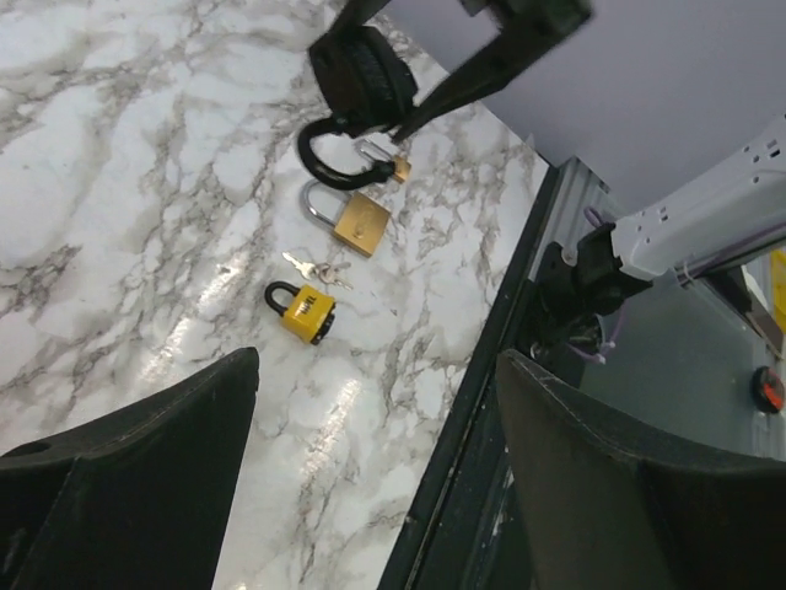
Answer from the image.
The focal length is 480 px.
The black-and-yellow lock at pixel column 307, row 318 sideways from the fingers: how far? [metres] Best guess: 0.076 meters left.
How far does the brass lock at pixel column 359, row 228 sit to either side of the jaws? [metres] Something like 0.035 meters left.
